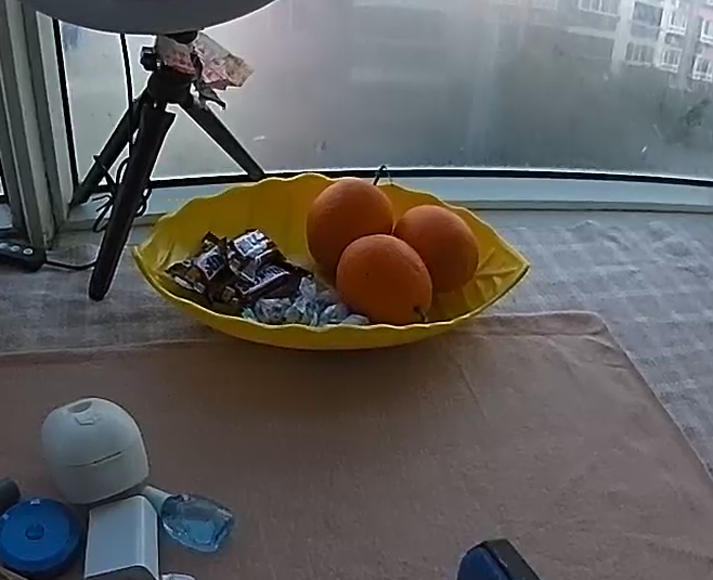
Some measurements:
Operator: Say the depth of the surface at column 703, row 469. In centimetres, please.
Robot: 43.4
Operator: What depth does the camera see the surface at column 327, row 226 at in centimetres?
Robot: 53.6
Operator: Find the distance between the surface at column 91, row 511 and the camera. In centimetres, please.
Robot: 32.6
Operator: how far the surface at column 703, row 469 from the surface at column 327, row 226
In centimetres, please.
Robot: 34.8
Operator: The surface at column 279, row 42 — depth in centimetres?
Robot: 58.3
